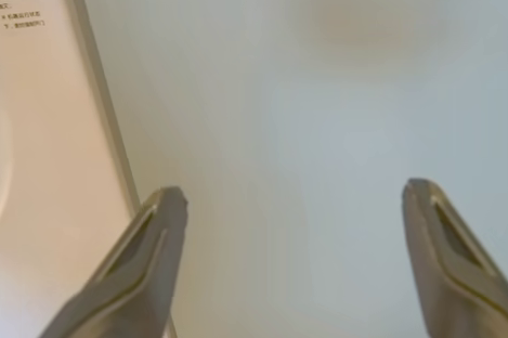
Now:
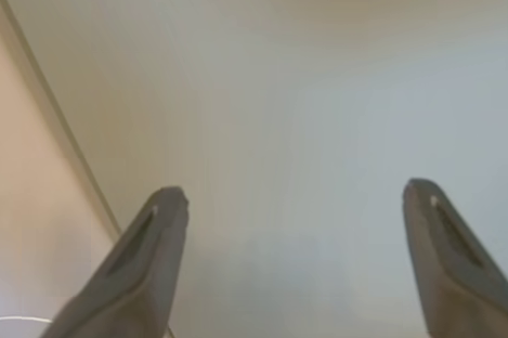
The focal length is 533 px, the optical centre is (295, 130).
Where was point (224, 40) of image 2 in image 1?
[239, 152]
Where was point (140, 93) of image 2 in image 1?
[186, 183]
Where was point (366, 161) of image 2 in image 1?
[324, 228]
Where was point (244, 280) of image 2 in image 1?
[242, 320]
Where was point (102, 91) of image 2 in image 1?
[164, 182]
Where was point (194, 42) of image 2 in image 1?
[222, 153]
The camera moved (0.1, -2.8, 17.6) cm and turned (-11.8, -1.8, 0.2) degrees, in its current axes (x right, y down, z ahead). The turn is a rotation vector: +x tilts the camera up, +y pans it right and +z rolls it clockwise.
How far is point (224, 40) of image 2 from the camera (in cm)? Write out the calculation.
Match in image 1: (239, 152)
Lens distortion: small
Corrected for the turn = (239, 152) rotated by (11.8, 1.8, -0.2) degrees = (255, 42)
Parallax in x = 255 - 224 = 31 px
Pixels from centre = 255 - 295 = -40 px
Depth = (focal length × move right - pixels from centre × move ahead) / parallax = (533 × 0.1 - (-40) × 17.6) / 31 = (53.3 - (-704)) / 31 = 757.3 / 31 = 24.4 cm
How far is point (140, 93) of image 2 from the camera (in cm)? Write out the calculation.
Match in image 1: (186, 183)
Lens distortion: small
Corrected for the turn = (186, 183) rotated by (11.8, 1.8, -0.2) degrees = (203, 73)
Parallax in x = 203 - 140 = 63 px
Pixels from centre = 203 - 295 = -92 px
Depth = (focal length × move right - pixels from centre × move ahead) / parallax = (533 × 0.1 - (-92) × 17.6) / 63 = (53.3 - (-1619.2)) / 63 = 1672.5 / 63 = 26.5 cm
